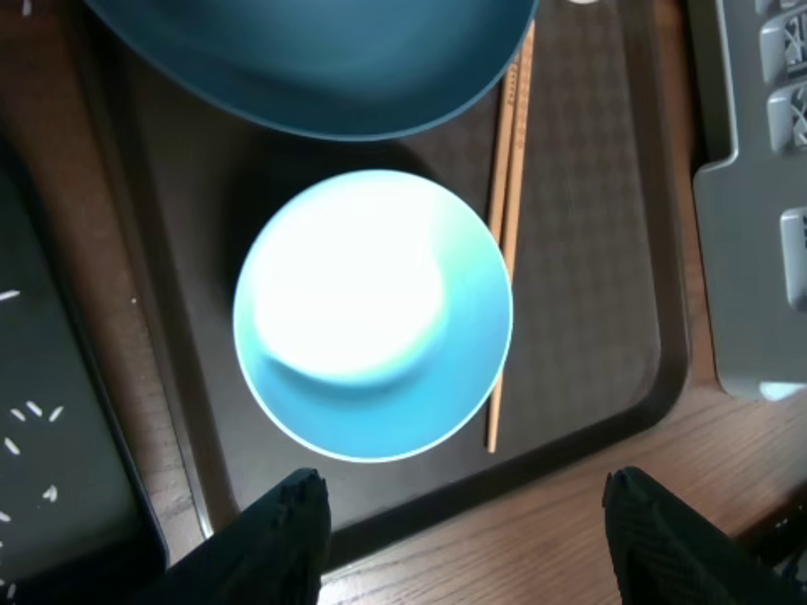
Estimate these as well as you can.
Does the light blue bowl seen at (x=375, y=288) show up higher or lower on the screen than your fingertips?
higher
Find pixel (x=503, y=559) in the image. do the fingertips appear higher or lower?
higher
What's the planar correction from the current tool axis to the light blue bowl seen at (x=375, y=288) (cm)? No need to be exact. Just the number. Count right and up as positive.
(-4, -4)
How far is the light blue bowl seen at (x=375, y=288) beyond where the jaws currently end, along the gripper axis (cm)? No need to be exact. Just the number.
17
